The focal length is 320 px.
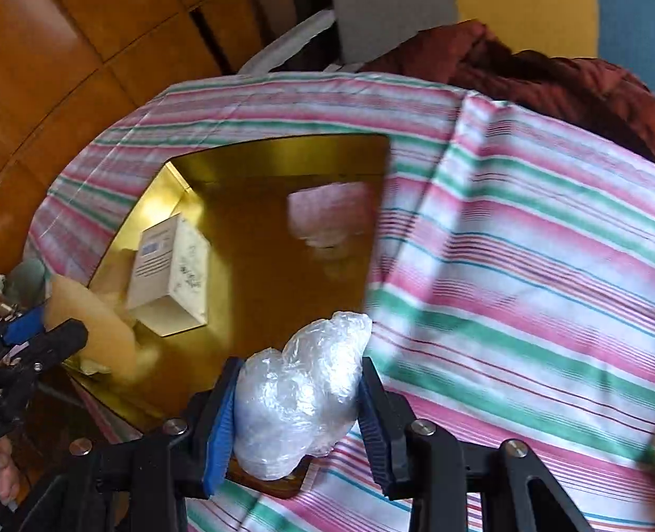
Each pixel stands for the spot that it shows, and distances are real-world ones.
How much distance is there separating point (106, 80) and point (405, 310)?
1.021m

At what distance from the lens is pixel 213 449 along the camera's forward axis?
0.067m

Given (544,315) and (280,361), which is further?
(544,315)

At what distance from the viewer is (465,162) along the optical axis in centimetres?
29.6

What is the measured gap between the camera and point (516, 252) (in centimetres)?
22.9

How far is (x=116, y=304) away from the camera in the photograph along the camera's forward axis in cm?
25.2

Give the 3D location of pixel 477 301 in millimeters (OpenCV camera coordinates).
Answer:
(110, 25, 218)

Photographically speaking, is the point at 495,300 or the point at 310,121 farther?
the point at 310,121

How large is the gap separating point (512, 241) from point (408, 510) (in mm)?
213

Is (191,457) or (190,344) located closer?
(191,457)

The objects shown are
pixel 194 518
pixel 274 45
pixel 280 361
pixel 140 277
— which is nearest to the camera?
pixel 280 361

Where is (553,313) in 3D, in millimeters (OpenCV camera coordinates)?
(170, 33, 198)

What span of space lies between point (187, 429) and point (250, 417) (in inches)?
1.10

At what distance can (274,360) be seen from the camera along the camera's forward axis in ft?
0.360

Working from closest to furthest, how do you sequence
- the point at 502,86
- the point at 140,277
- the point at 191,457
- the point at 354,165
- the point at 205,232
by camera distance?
the point at 191,457, the point at 140,277, the point at 354,165, the point at 205,232, the point at 502,86

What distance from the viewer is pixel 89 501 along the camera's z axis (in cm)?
4.0

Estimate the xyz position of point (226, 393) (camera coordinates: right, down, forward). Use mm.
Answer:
(-30, 39, 90)

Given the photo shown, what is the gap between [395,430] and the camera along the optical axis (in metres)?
0.076

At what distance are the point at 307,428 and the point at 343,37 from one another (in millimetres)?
1051

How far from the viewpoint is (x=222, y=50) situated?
97.6cm

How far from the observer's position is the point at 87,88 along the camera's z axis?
633mm

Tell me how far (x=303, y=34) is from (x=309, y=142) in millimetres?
645

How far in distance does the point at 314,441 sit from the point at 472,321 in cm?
15.5
